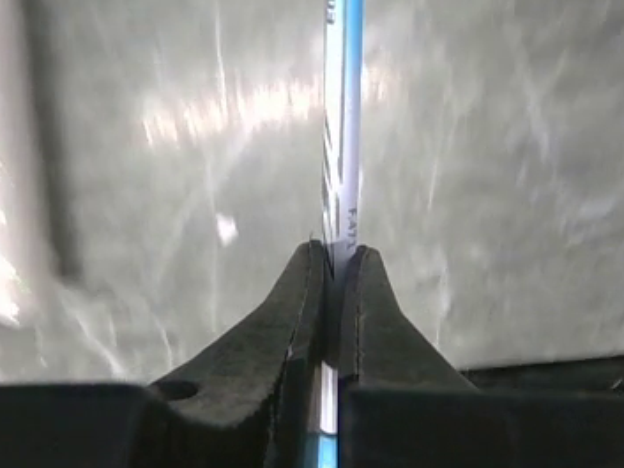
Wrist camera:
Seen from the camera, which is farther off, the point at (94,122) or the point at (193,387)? point at (94,122)
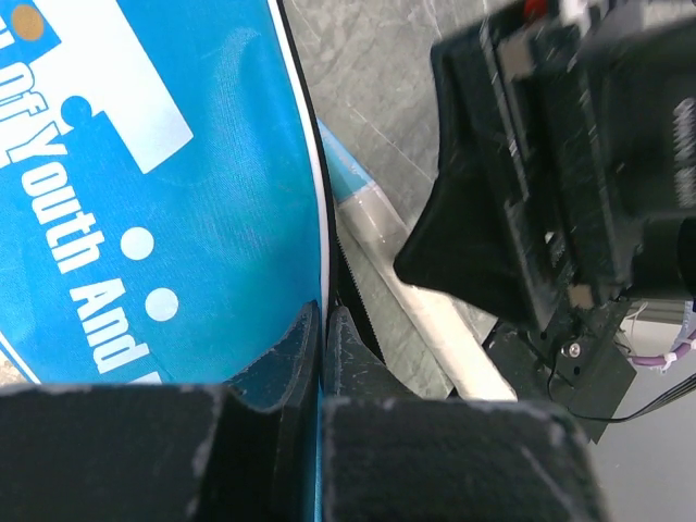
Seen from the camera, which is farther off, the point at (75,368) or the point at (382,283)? point at (382,283)
